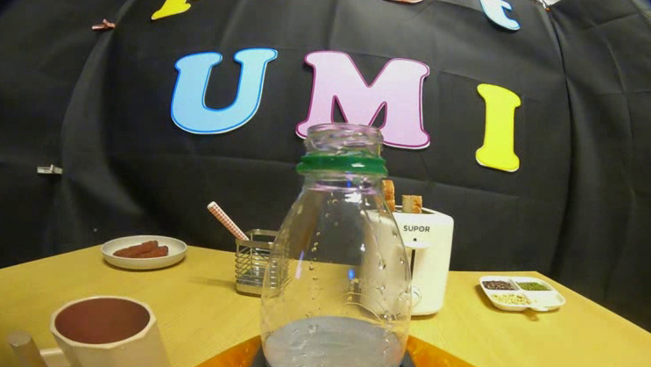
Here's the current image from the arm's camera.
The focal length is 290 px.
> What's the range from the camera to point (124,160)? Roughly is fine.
76 centimetres.
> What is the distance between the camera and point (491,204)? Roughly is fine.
70 centimetres.
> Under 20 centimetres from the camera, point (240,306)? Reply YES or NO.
NO.
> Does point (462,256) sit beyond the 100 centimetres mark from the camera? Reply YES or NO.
NO.
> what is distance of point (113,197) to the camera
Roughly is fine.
77 centimetres.
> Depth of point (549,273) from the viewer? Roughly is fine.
69 centimetres.
